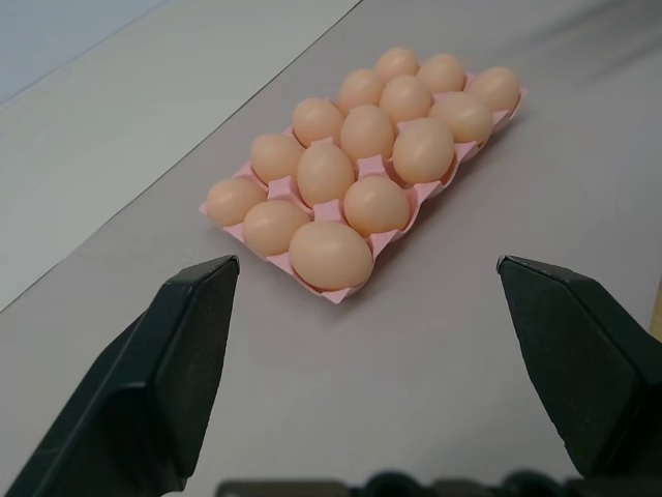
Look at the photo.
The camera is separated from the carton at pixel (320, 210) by 259 millimetres.
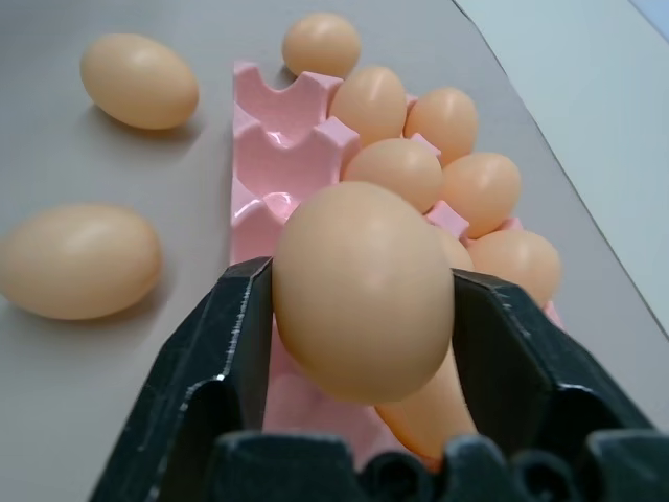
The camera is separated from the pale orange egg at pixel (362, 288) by 84 millimetres.
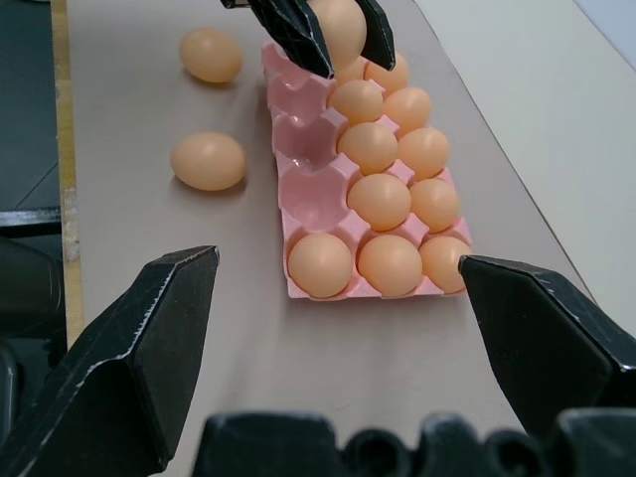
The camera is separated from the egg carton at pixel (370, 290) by 239 millimetres.
